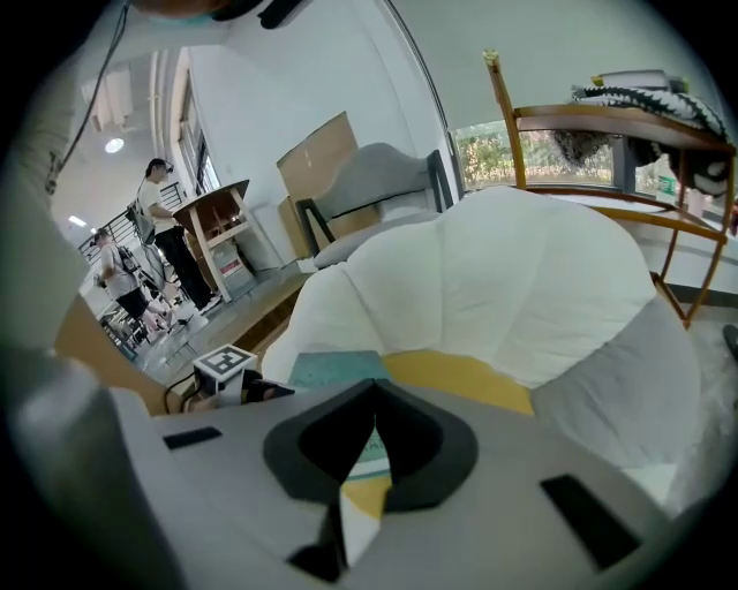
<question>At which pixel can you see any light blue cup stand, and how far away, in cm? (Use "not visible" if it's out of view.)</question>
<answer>not visible</answer>
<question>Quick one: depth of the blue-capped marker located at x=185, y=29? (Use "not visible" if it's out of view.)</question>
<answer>not visible</answer>
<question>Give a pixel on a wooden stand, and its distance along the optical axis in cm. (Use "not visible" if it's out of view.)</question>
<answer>x=218, y=219, 144.5 cm</answer>
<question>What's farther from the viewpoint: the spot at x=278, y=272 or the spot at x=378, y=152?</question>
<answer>the spot at x=278, y=272</answer>
